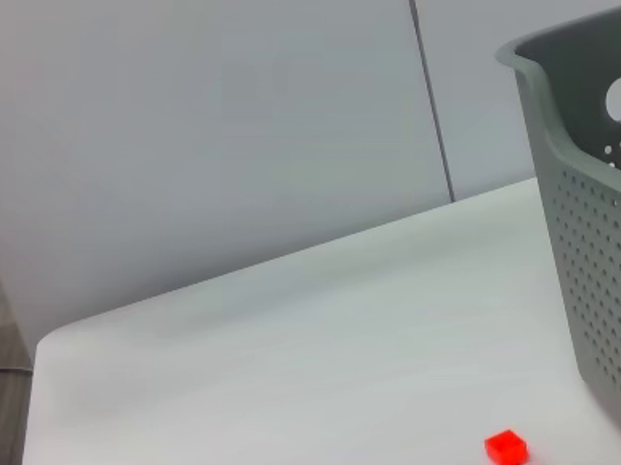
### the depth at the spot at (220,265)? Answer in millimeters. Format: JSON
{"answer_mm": 871}

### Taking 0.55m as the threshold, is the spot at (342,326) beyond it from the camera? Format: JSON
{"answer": true}

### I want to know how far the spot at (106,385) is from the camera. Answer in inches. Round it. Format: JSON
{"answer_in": 28}

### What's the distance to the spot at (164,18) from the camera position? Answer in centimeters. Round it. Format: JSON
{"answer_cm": 80}

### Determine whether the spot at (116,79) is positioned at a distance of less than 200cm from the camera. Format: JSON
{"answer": true}

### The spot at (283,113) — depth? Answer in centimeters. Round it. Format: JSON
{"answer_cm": 84}

